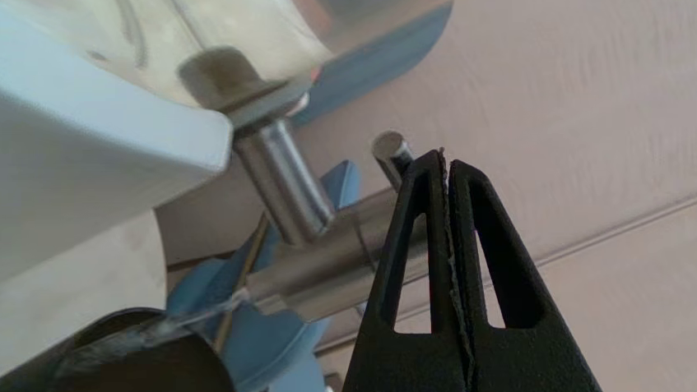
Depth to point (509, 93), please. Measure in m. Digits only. 1.101
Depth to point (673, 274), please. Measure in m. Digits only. 1.194
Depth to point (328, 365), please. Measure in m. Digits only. 1.382
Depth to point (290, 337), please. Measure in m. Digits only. 0.718
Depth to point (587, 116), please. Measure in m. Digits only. 1.093
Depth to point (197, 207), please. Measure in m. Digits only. 1.327
